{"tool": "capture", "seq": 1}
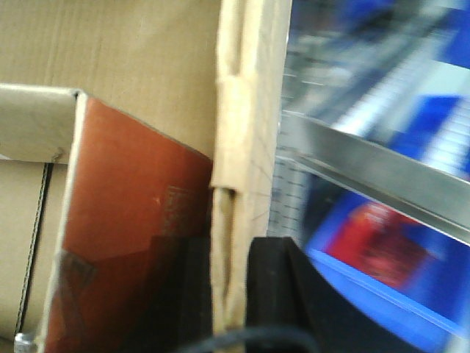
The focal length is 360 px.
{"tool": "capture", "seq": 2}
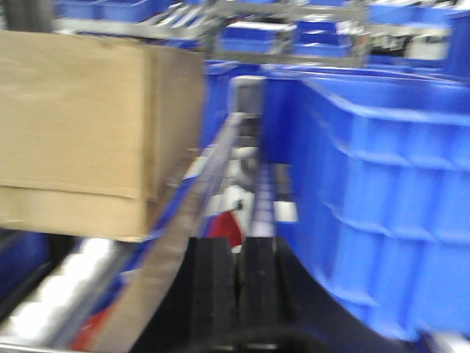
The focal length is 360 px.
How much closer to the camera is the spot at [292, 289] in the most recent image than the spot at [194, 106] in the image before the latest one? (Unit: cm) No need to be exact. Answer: 20 centimetres
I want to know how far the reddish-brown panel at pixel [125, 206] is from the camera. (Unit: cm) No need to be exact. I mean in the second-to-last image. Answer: 10 centimetres
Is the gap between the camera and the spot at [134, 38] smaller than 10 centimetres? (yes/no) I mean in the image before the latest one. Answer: no
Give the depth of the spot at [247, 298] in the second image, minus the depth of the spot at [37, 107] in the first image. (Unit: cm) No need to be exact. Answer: -3 centimetres
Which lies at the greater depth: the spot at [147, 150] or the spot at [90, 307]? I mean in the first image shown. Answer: the spot at [147, 150]
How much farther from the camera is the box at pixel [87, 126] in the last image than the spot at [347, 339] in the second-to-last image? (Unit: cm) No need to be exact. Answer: 26 centimetres
